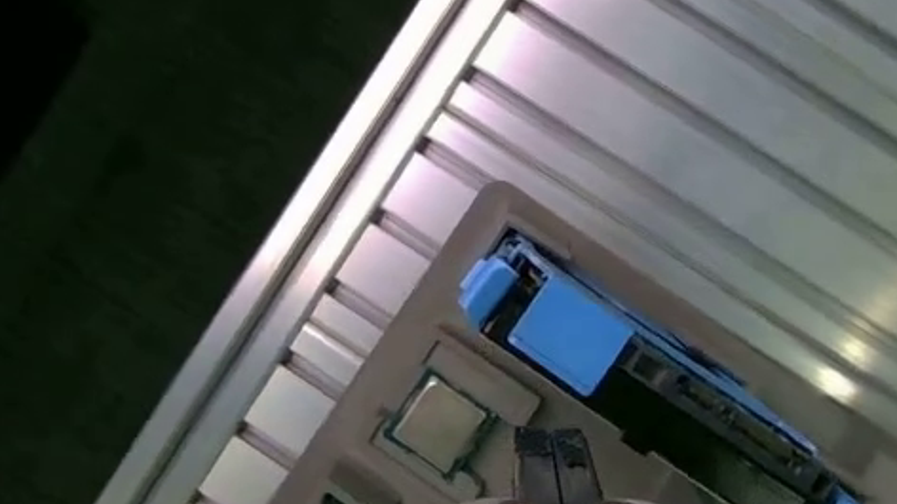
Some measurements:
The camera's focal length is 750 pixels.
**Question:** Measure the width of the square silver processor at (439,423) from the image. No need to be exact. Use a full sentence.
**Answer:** The square silver processor at (439,423) is roughly 3 cm across.

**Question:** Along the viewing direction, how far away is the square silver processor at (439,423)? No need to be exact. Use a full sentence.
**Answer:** The estimated depth of the square silver processor at (439,423) from the camera is 33 cm.

